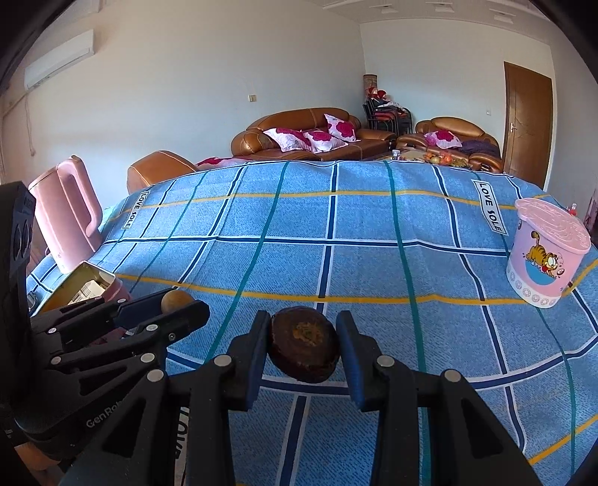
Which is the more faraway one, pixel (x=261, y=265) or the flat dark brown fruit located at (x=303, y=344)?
pixel (x=261, y=265)
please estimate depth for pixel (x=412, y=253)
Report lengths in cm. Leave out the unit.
21.8
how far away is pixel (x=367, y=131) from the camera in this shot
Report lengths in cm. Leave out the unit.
286.4
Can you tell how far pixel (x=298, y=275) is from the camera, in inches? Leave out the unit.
8.6
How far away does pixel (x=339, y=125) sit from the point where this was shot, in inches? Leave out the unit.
101.4
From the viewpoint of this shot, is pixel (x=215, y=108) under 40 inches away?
No.
